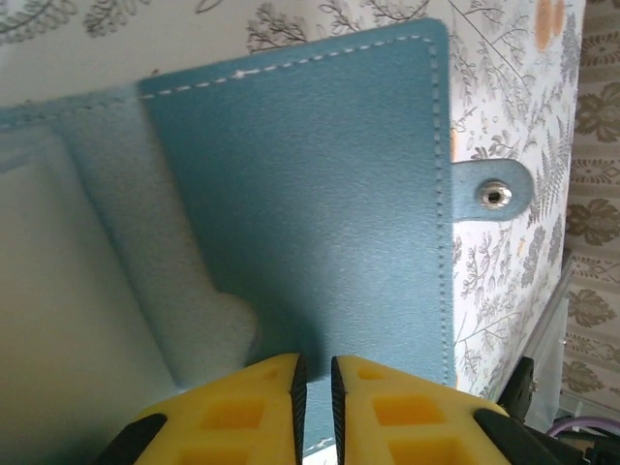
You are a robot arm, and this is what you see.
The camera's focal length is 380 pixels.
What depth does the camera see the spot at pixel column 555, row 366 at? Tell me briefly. Roughly 54.8 cm.
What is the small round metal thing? A snap fastener
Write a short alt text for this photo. Yellow gripper over an open stitched cover
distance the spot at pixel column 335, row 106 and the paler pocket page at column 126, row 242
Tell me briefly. About 5.5 cm apart.
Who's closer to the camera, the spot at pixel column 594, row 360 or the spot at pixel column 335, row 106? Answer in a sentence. The spot at pixel column 335, row 106 is closer.
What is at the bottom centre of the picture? Yellow and black gripper fingers
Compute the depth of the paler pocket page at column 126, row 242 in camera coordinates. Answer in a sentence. I'd say 8.4 cm.
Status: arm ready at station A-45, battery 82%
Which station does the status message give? A-45
